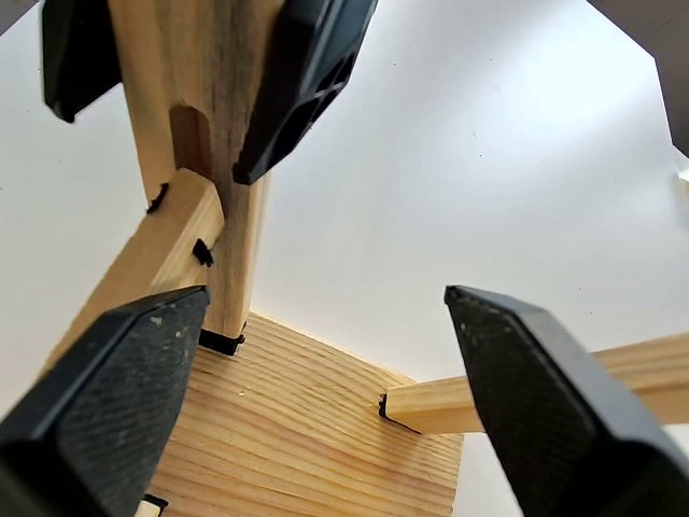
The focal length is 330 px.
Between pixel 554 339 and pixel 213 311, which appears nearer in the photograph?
pixel 554 339

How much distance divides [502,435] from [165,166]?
11.6cm

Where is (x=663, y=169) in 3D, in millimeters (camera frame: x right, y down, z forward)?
(447, -146, 443)

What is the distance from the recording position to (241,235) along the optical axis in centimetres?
11.7

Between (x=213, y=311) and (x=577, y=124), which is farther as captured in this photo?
(x=577, y=124)

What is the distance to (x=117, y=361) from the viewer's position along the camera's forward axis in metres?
0.06

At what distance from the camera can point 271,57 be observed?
0.222 ft

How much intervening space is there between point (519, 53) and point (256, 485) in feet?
1.71

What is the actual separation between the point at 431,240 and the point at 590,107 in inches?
13.74

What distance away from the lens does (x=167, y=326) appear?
0.08 metres

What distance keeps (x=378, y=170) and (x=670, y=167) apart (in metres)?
0.47

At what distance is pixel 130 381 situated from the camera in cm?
6.4

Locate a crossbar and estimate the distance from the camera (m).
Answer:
[173,225], 0.091 m

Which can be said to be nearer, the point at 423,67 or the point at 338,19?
the point at 338,19

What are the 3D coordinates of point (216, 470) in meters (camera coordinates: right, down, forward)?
(-0.061, 0.098, 0.165)

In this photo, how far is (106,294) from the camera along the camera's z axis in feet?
0.28

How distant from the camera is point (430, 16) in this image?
36.0 cm

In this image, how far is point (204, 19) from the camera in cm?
6.5
